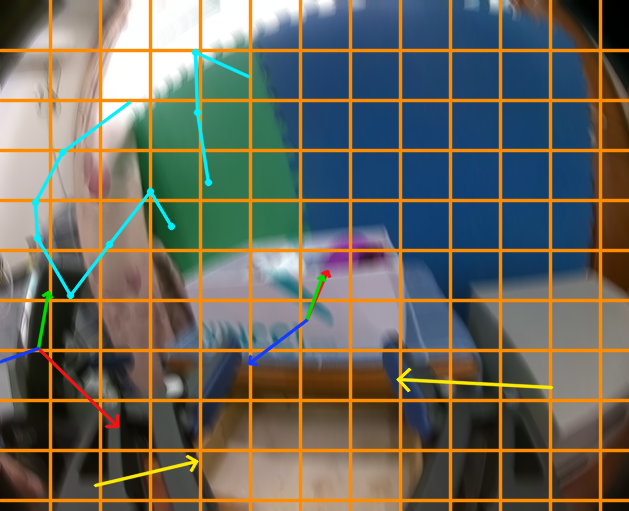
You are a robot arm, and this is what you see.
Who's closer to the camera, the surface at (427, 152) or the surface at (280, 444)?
Pretty sure it's the surface at (280, 444).
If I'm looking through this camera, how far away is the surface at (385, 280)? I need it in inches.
Depth: 9.8 inches.
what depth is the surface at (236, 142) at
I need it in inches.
I'd say 23.8 inches.
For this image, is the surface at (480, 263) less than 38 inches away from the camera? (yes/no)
Yes
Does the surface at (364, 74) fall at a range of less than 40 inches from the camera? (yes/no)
Yes
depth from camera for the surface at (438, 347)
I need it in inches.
The depth is 10.0 inches.
